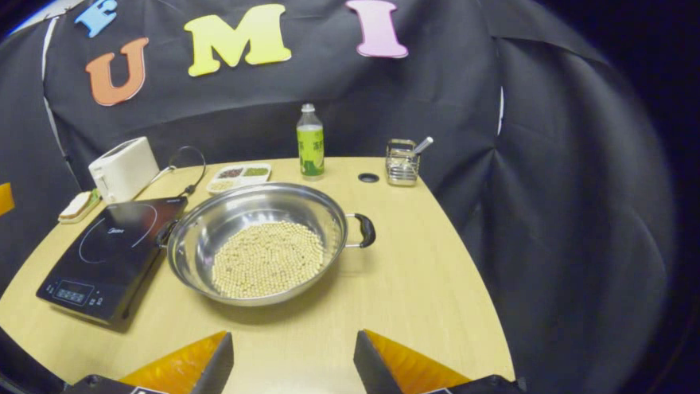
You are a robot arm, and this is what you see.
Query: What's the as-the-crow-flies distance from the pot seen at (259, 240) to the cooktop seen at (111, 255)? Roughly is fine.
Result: About 287 mm.
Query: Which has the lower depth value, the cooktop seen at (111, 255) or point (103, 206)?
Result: The cooktop seen at (111, 255).
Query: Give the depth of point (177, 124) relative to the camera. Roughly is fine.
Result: About 731 mm.
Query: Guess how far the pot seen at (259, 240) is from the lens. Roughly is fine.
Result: About 414 mm.
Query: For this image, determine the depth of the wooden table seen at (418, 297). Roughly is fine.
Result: About 336 mm.
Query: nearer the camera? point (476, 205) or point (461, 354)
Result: Point (461, 354).
